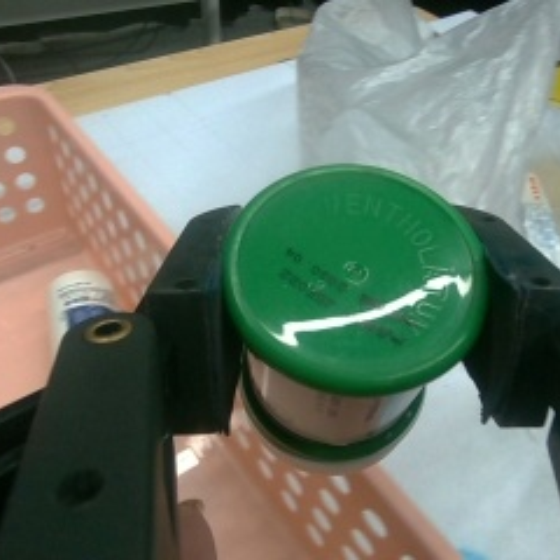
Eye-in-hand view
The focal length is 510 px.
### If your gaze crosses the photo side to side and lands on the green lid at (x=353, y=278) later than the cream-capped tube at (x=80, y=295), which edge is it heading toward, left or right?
right

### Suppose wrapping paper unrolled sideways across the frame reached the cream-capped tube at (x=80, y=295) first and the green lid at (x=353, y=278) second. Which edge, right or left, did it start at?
left

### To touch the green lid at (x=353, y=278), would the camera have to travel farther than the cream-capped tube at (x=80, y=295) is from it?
no

